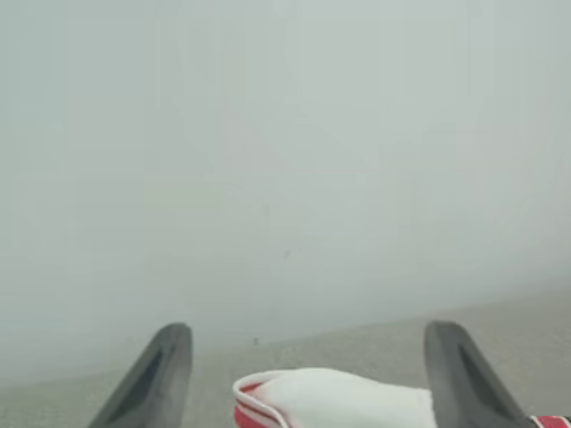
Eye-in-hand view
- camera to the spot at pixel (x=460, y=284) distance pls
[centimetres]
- I'd estimate 58.1 cm.
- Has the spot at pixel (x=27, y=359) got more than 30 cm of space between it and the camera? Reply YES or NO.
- YES
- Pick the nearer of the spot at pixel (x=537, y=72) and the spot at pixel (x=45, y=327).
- That would be the spot at pixel (x=45, y=327).
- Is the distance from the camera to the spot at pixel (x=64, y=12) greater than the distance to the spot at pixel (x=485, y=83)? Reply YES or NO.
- NO
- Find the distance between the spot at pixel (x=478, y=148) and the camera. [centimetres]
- That's 53.9 cm.
